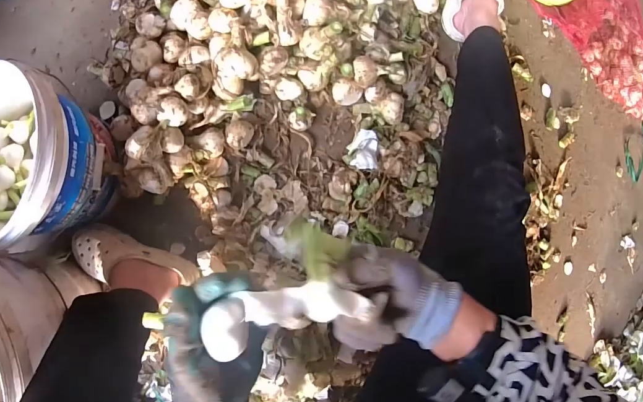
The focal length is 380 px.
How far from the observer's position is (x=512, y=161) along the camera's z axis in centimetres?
47.2

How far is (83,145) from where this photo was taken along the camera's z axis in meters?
0.488

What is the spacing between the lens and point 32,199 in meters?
0.374

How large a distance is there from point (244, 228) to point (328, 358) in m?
0.270

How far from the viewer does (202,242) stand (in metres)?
0.673

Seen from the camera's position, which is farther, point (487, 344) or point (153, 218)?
point (153, 218)

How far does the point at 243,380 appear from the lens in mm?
305

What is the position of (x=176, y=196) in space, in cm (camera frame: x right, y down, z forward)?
(-26.3, -0.9, 66.2)

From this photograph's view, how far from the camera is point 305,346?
57.2 cm

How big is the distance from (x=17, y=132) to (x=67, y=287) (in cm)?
29.1

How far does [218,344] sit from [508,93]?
1.818ft

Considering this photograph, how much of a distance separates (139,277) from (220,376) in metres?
0.352

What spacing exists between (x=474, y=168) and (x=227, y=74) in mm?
385

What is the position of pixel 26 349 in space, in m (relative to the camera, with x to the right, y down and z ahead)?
(-0.369, 0.189, 0.353)

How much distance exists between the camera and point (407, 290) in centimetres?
31.2

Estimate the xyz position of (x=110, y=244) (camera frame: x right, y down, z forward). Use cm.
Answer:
(-36.5, 7.3, 59.0)

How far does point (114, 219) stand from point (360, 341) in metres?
0.548

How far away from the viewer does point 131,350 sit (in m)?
0.461

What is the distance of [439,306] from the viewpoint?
1.080 ft
